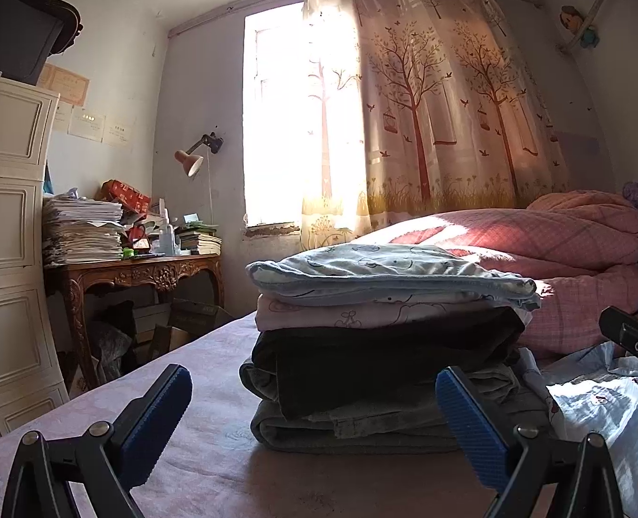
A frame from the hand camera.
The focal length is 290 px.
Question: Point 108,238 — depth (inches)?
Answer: 33.5 in

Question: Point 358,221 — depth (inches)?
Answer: 51.2 in

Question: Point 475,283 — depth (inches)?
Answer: 9.3 in

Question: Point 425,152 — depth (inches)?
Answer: 51.9 in

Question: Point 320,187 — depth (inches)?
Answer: 52.7 in

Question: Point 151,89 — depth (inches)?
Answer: 60.1 in

